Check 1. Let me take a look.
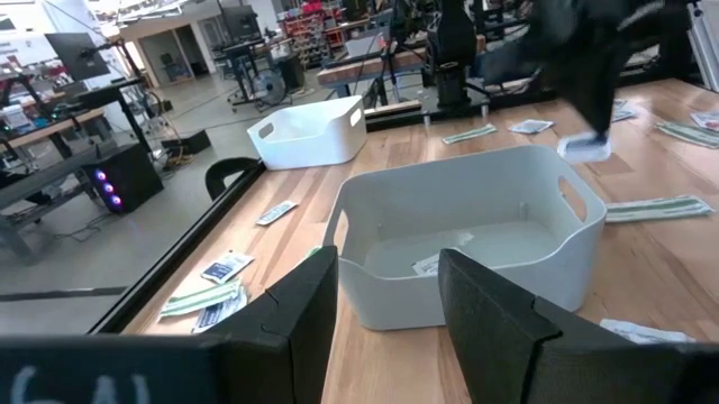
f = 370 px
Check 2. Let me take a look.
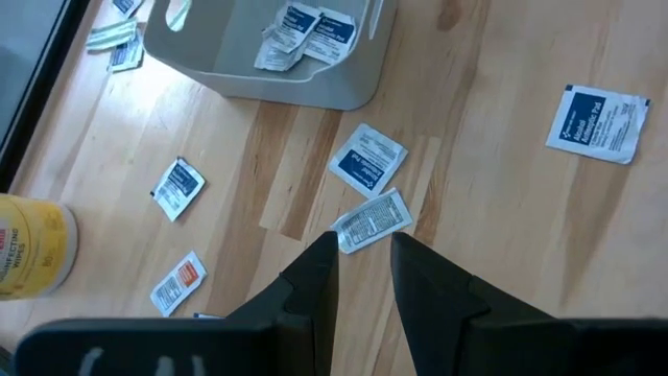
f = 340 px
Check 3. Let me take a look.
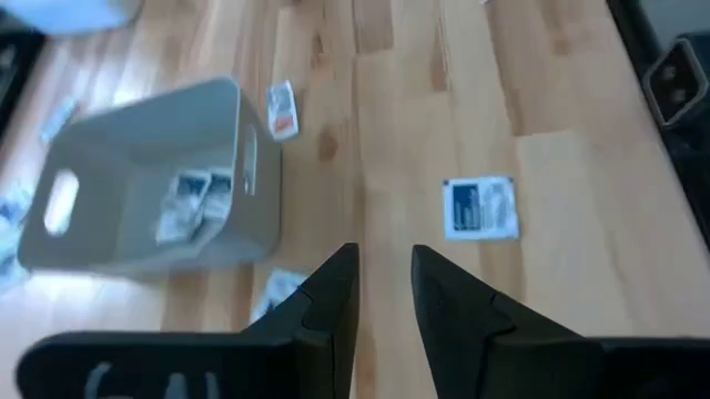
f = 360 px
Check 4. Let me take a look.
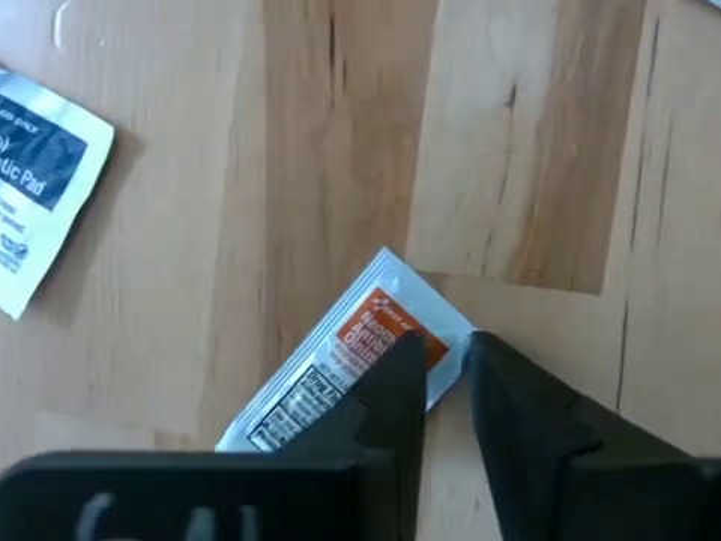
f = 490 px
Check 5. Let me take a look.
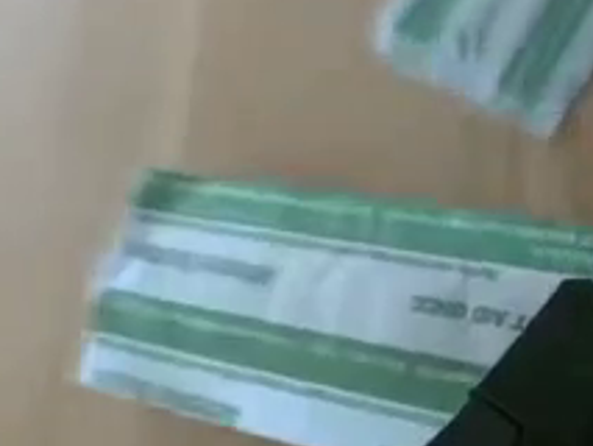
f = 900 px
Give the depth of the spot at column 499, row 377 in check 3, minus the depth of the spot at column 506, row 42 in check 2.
-20.9 centimeters.
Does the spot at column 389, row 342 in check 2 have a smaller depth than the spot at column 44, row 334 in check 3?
Yes.
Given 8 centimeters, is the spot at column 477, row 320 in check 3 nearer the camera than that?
Yes.
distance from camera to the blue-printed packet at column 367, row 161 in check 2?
Roughly 28.2 centimeters.
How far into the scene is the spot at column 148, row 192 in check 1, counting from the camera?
Roughly 326.6 centimeters.
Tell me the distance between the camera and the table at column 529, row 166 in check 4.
Roughly 10.2 centimeters.
